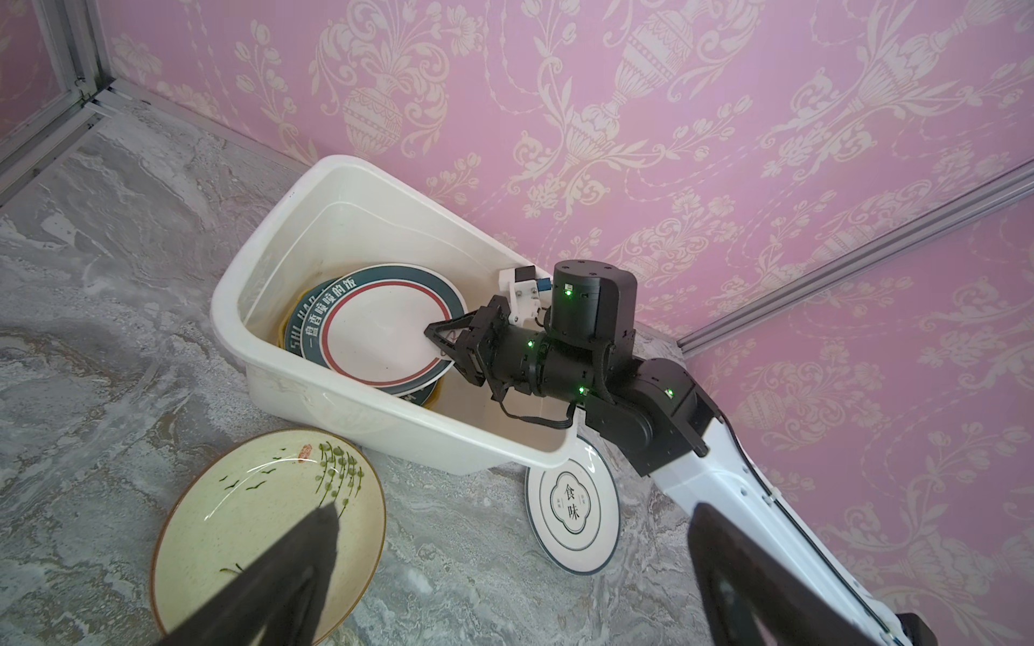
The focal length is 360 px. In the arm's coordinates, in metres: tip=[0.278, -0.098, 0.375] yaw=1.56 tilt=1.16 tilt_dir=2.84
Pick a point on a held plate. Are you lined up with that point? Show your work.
Held plate: pixel (385, 330)
Going straight down, the gripper lands at: (292, 573)
Gap right in the image ≈ 0.025 m
Gap up in the image ≈ 0.231 m
Image right, in the arm's axes = (cos(yaw), sin(yaw)) = (cos(1.56), sin(1.56)) = (0.011, 1.000)
Image up, in the arm's axes = (-sin(yaw), cos(yaw)) = (-1.000, 0.011)
Move = gap right * image right + gap up * image up = 0.025 * (0.011, 1.000) + 0.231 * (-1.000, 0.011) = (-0.231, 0.028) m
Target = tip + move = (0.278, -0.098) + (-0.231, 0.028) = (0.047, -0.070) m
Distance to move = sqrt((-0.231)^2 + 0.028^2) = 0.233 m
Lined up (within 0.02 m)? 0.233 >= 0.02, so no
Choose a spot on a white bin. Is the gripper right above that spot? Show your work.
White bin: pixel (246, 268)
Going straight down, the gripper lands at: (292, 573)
Gap right in the image ≈ -0.108 m
Gap up in the image ≈ 0.172 m
Image right, in the arm's axes = (cos(yaw), sin(yaw)) = (cos(1.56), sin(1.56)) = (0.011, 1.000)
Image up, in the arm's axes = (-sin(yaw), cos(yaw)) = (-1.000, 0.011)
Move = gap right * image right + gap up * image up = -0.108 * (0.011, 1.000) + 0.172 * (-1.000, 0.011) = (-0.173, -0.106) m
Target = tip + move = (0.278, -0.098) + (-0.173, -0.106) = (0.105, -0.204) m
Distance to move = sqrt((-0.173)^2 + (-0.106)^2) = 0.203 m
Lined up (within 0.02 m)? 0.203 >= 0.02, so no
